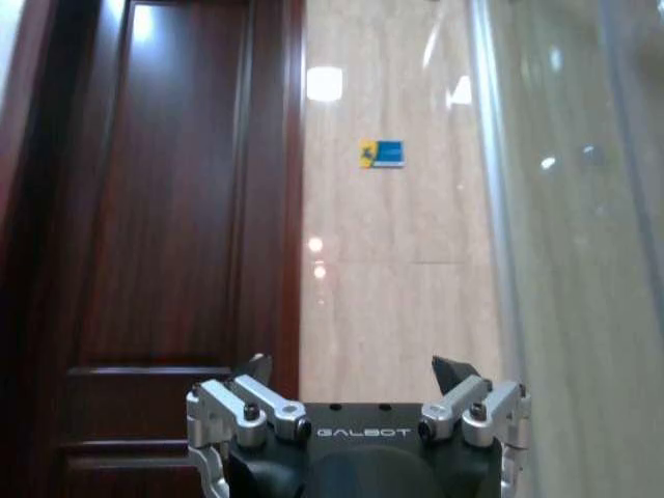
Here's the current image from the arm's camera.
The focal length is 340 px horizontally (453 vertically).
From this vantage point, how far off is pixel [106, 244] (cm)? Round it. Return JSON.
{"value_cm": 101}

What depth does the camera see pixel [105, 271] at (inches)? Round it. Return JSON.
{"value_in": 39}

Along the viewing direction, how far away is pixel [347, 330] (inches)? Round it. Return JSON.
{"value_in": 35}

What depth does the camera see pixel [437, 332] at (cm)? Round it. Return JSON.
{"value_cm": 89}

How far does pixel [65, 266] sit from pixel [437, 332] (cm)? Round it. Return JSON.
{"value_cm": 109}

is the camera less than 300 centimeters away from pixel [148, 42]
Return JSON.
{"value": true}

